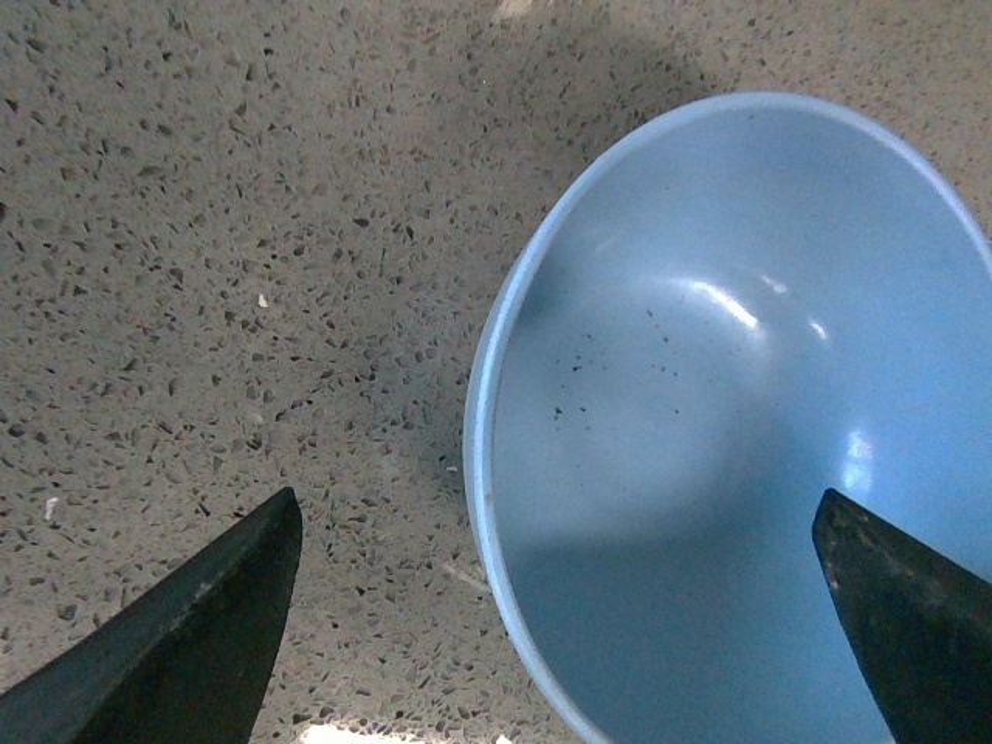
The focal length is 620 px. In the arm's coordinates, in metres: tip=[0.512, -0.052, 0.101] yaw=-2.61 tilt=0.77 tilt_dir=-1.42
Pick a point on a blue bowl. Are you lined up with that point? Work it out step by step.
Blue bowl: pixel (738, 326)
Where the gripper would land if lowered straight down: (447, 503)
Gap right in the picture ≈ 0.082 m
Gap up in the picture ≈ 0.052 m
Picture right, in the arm's axes = (cos(yaw), sin(yaw)) = (cos(-2.61), sin(-2.61)) = (-0.862, -0.507)
Picture up, in the arm's axes = (-sin(yaw), cos(yaw)) = (0.507, -0.862)
Move = gap right × picture right + gap up × picture up = 0.082 × (-0.862, -0.507) + 0.052 × (0.507, -0.862) = (-0.044, -0.086) m
Target = tip + move = (0.512, -0.052) + (-0.044, -0.086) = (0.468, -0.138) m
Distance to move = √((-0.044)² + (-0.086)²) = 0.097 m
Lined up (within 0.02 m)? 0.097 ≥ 0.02, so no
